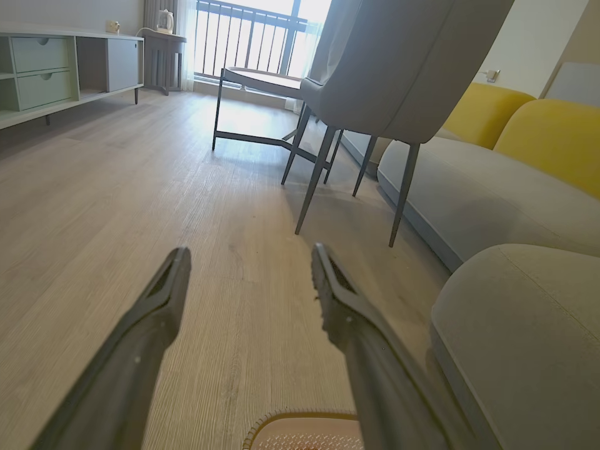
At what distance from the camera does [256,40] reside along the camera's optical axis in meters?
3.652

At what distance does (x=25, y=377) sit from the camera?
49.8 centimetres

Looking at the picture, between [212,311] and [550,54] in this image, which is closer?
[212,311]

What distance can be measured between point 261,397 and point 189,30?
394.7 centimetres

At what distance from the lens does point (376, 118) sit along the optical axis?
40.16 inches

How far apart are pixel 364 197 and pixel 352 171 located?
1.355 feet

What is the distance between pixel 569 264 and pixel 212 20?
13.501 ft

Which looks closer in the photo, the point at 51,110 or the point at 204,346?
the point at 204,346

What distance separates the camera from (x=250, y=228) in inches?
44.96

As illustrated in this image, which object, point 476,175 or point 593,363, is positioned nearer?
point 593,363

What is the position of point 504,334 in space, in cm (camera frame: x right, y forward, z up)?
(35.4, 57.7, -19.1)

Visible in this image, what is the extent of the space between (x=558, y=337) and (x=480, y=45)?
82.0cm

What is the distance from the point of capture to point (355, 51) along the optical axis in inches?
35.41

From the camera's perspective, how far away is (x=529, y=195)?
40.50 inches

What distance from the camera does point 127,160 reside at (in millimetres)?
1435

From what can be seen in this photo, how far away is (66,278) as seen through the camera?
0.717 meters

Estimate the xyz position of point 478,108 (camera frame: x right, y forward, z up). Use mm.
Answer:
(1161, 2111, 768)
